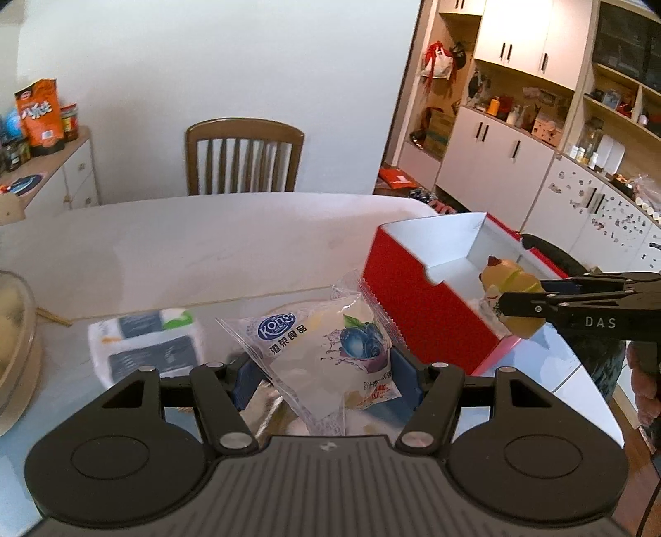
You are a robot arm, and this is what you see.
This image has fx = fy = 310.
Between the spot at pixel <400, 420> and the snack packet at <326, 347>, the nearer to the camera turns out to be the snack packet at <326, 347>.
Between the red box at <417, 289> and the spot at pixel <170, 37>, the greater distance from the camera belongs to the spot at pixel <170, 37>.
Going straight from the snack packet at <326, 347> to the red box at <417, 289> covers 24.8 cm.
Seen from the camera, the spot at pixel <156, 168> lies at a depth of 105.0 cm.
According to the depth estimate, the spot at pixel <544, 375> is 37.5 cm from the camera.
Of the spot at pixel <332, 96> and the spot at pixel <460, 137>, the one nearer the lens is the spot at pixel <332, 96>.
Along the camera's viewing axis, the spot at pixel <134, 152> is 96.9 cm out.
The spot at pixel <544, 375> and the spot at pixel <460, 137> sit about 247.2 cm from each other.
